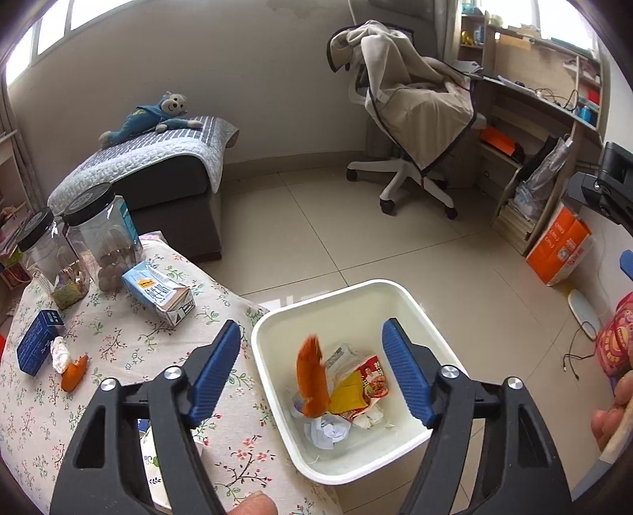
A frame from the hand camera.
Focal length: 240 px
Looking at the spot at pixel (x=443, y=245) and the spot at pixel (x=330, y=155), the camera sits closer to the spot at pixel (x=443, y=245).
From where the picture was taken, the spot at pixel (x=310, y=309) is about 12.7 inches away.
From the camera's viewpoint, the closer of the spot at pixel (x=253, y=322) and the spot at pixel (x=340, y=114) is the spot at pixel (x=253, y=322).
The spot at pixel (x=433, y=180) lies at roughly 47.5 inches from the camera.
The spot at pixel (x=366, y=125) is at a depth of 47.6 inches.
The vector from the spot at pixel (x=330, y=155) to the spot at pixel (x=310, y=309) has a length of 45.4 inches.
